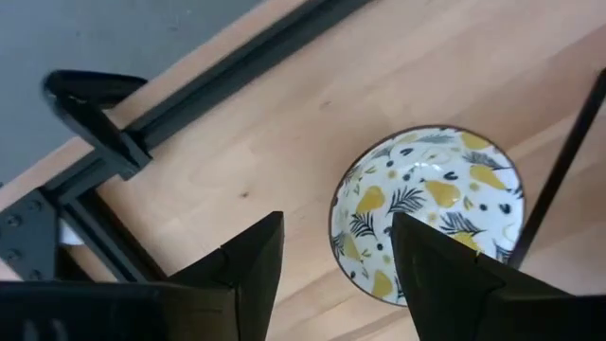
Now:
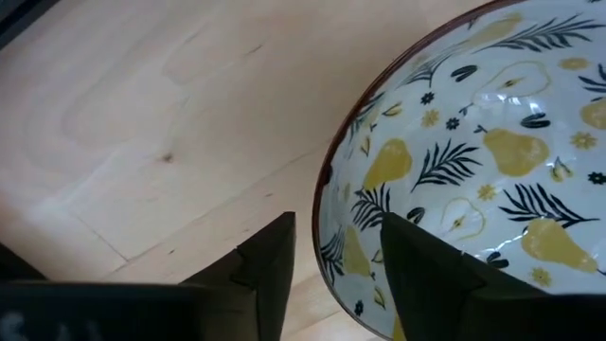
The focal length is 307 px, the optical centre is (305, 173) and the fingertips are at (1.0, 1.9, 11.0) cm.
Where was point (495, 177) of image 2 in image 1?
[435, 208]
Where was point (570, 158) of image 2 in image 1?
[471, 196]
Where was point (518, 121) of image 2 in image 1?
[442, 176]
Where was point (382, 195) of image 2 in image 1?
[368, 218]
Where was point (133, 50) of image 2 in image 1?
[234, 139]
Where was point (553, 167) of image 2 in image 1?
[464, 201]
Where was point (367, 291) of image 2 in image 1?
[358, 267]
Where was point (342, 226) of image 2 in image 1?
[343, 231]
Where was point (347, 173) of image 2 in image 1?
[346, 204]
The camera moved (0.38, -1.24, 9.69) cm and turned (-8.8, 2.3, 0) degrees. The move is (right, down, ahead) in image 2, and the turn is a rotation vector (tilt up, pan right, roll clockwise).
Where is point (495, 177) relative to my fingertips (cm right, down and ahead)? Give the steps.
Same point in image 1: (435, 208)
Lens distortion: small
Without the rotation = (435, 208) rotated by (8.8, -2.3, 0) degrees = (420, 161)
Disparity in x = 420 − 495 = -75 px
Pixels from centre = 420 − 305 = 115 px
Depth = (focal length × move right − pixels from centre × move ahead) / disparity = (307 × 0.38 − 115 × 9.69) / (-75) = (116.66 − 1114.35) / (-75) = -997.69 / (-75) = 13.3 cm
Right of the camera = (x − centre x) × depth / focal length = (495 − 305) × 13.3 / 307 = 8.2 cm
Down from the camera = (y − centre y) × depth / focal length = (177 − 173) × 13.3 / 307 = 0.2 cm
From the fingertips = (right, down, depth) − fingertips = (8.2, 0.2, 13.3) − (1.0, 1.9, 11.0) = (7.2, -1.7, 2.3) cm
Is that point where the fingertips would close? no
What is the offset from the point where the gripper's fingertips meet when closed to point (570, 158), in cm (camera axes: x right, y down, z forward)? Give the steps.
Same point in image 1: (471, 196)
Lens distortion: small
Without the rotation = (471, 196) rotated by (8.8, -2.3, 0) degrees = (455, 149)
Disparity in x = 455 − 570 = -115 px
Pixels from centre = 455 − 305 = 150 px
Depth = (focal length × move right − pixels from centre × move ahead) / disparity = (307 × 0.38 − 150 × 9.69) / (-115) = (116.66 − 1453.5) / (-115) = -1336.84 / (-115) = 11.6 cm
Right of the camera ≈ 10.2 cm
Down from the camera ≈ -0.6 cm
From the fingertips = (right, down, depth) − fingertips = (10.2, -0.6, 11.6) − (1.0, 1.9, 11.0) = (9.2, -2.5, 0.6) cm
Is that point where the fingertips would close? no
